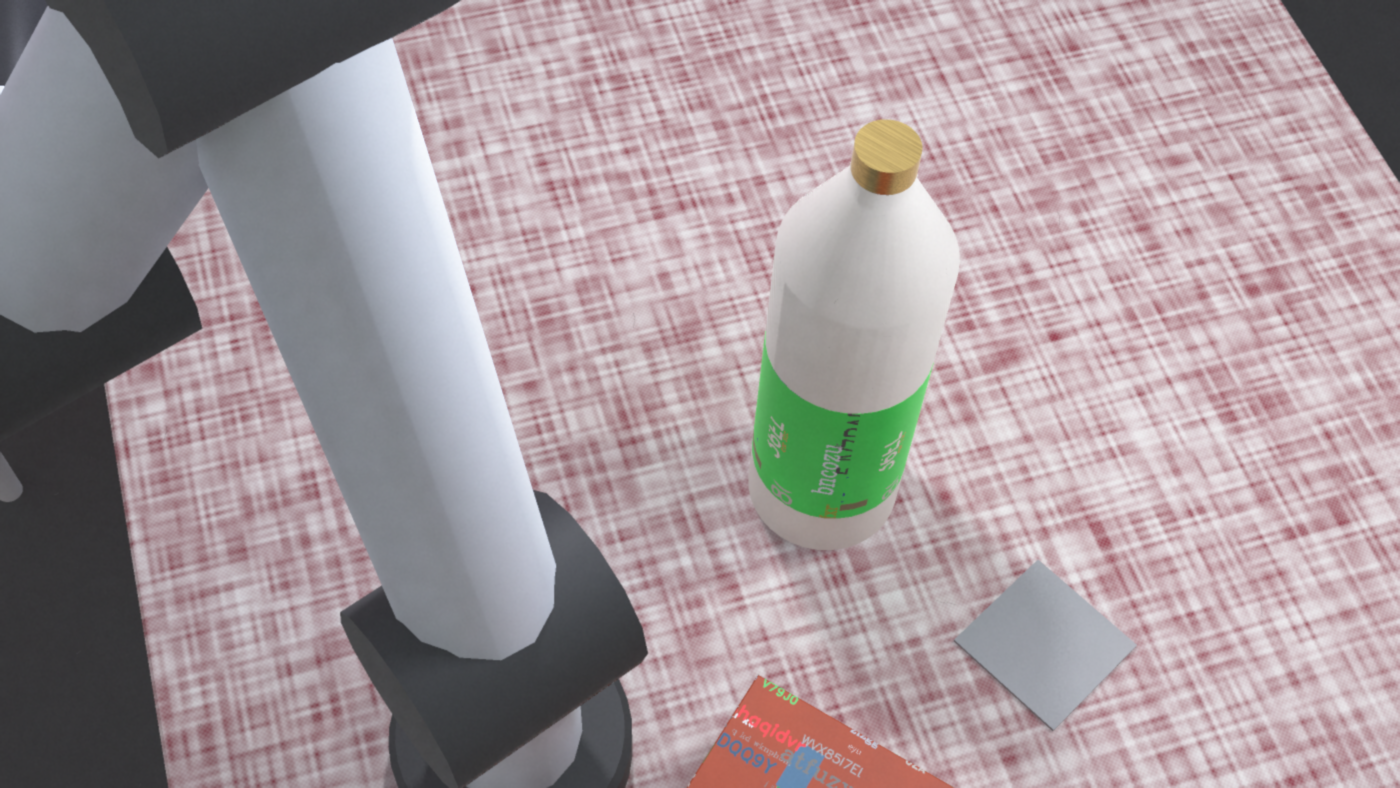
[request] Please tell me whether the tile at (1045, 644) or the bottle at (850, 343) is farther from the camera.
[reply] the tile
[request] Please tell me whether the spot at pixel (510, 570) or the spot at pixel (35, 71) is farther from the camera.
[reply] the spot at pixel (510, 570)
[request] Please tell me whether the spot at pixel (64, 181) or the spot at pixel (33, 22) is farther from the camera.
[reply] the spot at pixel (33, 22)
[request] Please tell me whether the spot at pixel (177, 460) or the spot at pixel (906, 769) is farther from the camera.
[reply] the spot at pixel (177, 460)
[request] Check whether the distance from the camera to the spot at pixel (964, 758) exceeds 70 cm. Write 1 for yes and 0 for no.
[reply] 1
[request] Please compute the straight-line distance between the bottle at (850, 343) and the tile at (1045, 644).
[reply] 25.9 cm
